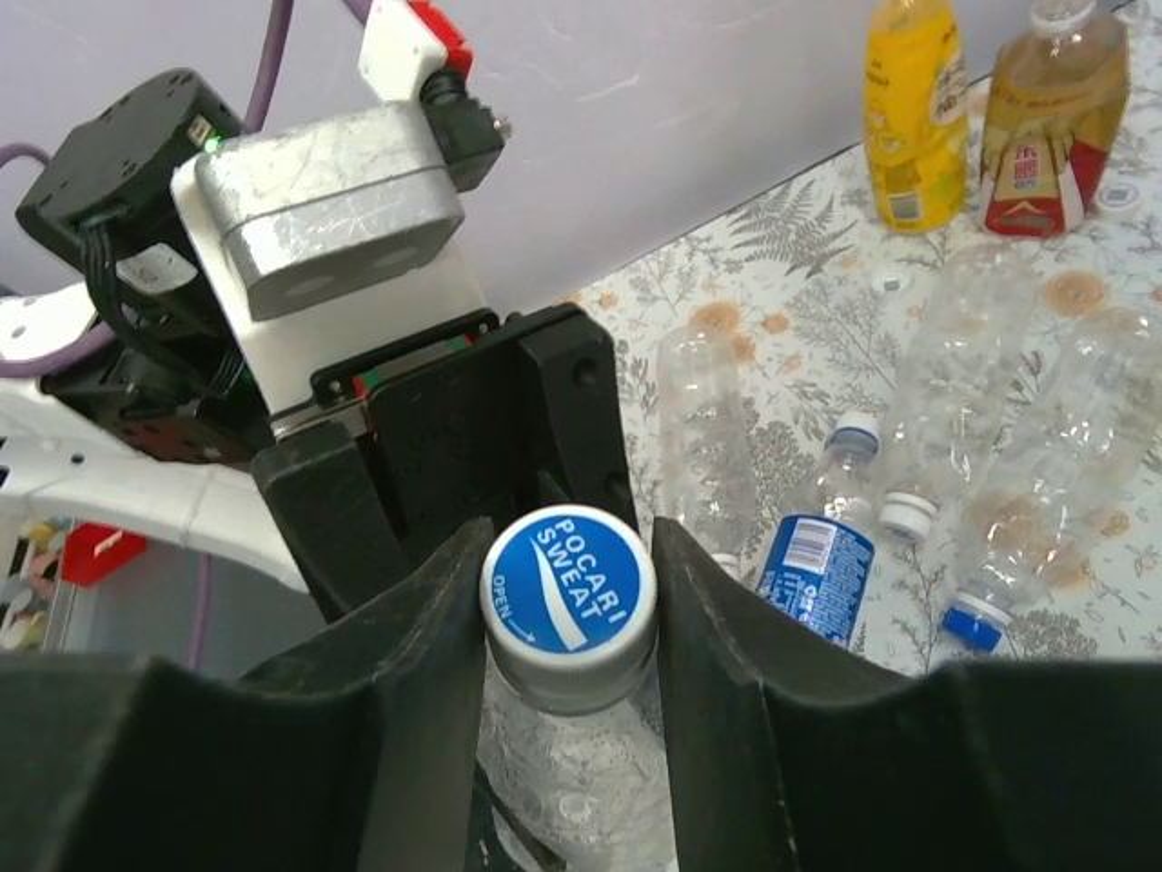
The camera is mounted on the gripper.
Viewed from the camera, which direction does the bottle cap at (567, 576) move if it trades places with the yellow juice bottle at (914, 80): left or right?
right
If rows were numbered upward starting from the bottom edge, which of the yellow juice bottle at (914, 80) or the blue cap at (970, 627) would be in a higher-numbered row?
the yellow juice bottle
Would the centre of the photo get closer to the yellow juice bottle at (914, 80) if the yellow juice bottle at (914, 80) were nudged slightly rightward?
no
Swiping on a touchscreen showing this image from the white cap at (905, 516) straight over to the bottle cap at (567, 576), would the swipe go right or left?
left
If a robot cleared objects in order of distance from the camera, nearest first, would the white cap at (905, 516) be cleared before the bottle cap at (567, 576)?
no
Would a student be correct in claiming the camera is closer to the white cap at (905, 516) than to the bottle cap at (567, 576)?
no
